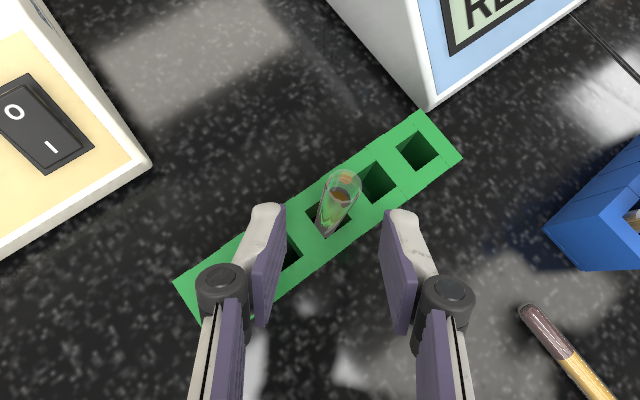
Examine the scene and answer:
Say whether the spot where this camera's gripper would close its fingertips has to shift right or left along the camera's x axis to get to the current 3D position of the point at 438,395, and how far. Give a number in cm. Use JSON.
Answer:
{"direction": "right", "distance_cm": 2.0}

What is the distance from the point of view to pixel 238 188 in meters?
0.218

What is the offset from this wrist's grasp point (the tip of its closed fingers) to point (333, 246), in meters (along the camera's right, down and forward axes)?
(0.001, 0.003, 0.034)

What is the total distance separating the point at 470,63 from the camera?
218 mm

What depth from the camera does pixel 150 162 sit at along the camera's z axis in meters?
0.204

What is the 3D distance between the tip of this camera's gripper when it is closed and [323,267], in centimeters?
7.8

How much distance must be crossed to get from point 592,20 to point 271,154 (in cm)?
27.4

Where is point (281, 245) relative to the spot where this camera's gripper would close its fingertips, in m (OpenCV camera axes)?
(-0.021, -0.001, 0.003)

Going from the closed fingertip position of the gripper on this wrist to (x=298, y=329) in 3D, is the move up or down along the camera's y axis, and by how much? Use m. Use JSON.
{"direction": "down", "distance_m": 0.056}

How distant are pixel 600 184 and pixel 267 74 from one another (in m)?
0.229

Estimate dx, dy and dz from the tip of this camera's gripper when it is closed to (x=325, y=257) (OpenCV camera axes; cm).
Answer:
(-0.3, 0.8, 3.2)

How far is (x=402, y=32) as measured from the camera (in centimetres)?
19.9

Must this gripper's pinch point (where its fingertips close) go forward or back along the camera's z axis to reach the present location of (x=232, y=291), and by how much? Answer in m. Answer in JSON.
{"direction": "back", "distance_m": 0.039}

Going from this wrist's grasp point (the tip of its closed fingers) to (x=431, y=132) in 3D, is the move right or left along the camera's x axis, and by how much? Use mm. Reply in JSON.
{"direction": "right", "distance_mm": 56}

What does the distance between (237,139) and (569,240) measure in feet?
0.715

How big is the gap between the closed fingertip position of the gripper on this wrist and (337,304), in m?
0.083

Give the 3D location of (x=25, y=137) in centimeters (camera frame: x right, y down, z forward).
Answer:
(-13.9, -3.0, 16.2)

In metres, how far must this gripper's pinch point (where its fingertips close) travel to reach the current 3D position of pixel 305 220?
0.039

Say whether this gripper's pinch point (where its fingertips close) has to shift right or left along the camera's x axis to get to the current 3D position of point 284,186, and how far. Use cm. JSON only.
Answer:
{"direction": "left", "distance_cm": 2.8}

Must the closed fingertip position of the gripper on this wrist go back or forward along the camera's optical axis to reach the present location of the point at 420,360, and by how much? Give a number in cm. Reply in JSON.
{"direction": "back", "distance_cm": 3.9}
